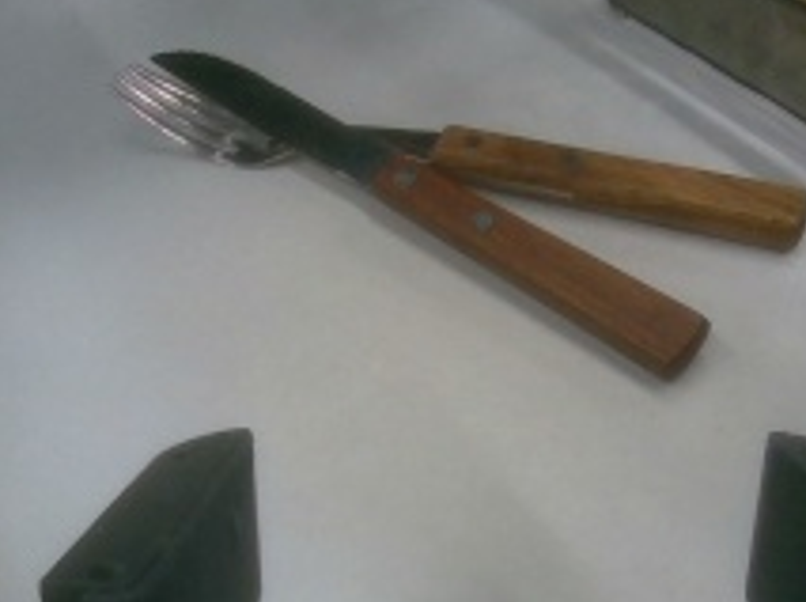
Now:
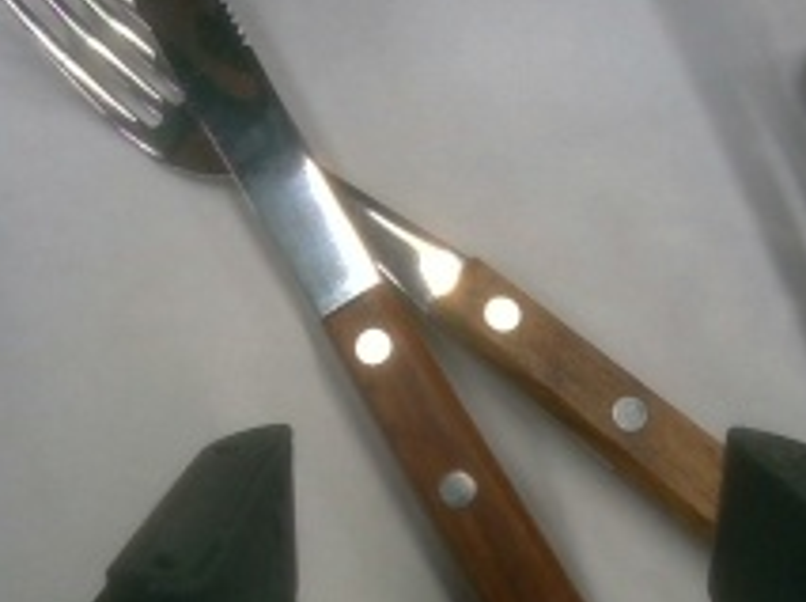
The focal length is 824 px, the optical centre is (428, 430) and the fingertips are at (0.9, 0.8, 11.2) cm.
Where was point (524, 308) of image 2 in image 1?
[486, 135]
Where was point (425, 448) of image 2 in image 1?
[454, 210]
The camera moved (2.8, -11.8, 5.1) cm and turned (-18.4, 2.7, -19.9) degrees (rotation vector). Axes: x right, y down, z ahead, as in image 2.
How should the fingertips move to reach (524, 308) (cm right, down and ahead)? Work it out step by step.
In image 1: (486, 135)
Lens distortion: small
Without the rotation = (486, 135) rotated by (18.4, -2.7, 19.9) degrees = (620, -166)
Parallax in y = -166 - 308 = -474 px
Pixels from centre = -166 - 430 = -596 px
Depth = (focal length · move down - pixels from centre · move ahead) / parallax = (824 · (-11.8) - (-596) · 5.1) / (-474) = (-9723.2 - (-3039.6)) / (-474) = -6683.6 / (-474) = 14.1 cm
Right of the camera = (x - centre x) · depth / focal length = (524 - 428) · 14.1 / 824 = 1.6 cm
Down from the camera = (y - centre y) · depth / focal length = (308 - 430) · 14.1 / 824 = -2.1 cm
Offset = (right, down, depth) - fingertips = (1.6, -2.1, 14.1) - (0.9, 0.8, 11.2) = (0.7, -2.9, 2.9) cm
Between the fingers? no
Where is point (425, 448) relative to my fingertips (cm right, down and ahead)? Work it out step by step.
In image 1: (454, 210)
Lens distortion: small
Without the rotation = (454, 210) rotated by (18.4, -2.7, 19.9) degrees = (551, -85)
Parallax in y = -85 - 448 = -533 px
Pixels from centre = -85 - 430 = -515 px
Depth = (focal length · move down - pixels from centre · move ahead) / parallax = (824 · (-11.8) - (-515) · 5.1) / (-533) = (-9723.2 - (-2626.5)) / (-533) = -7096.7 / (-533) = 13.3 cm
Right of the camera = (x - centre x) · depth / focal length = (425 - 428) · 13.3 / 824 = 0.0 cm
Down from the camera = (y - centre y) · depth / focal length = (448 - 430) · 13.3 / 824 = 0.3 cm
Offset = (right, down, depth) - fingertips = (0.0, 0.3, 13.3) - (0.9, 0.8, 11.2) = (-0.9, -0.5, 2.1) cm
Between the fingers? no
